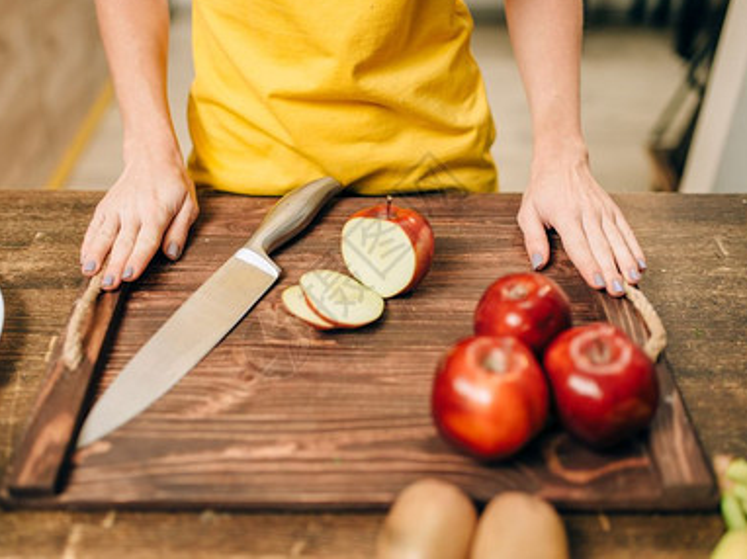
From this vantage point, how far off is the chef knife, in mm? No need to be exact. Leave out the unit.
747
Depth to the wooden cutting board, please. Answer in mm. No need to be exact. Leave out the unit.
697
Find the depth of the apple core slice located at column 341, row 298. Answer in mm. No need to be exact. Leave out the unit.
745
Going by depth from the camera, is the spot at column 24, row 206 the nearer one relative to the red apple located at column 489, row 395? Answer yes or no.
no
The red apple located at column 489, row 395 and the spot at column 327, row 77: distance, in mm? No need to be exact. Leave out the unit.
358
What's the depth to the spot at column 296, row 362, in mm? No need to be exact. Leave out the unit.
717
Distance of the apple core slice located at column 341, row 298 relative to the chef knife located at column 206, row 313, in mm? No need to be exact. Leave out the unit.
99
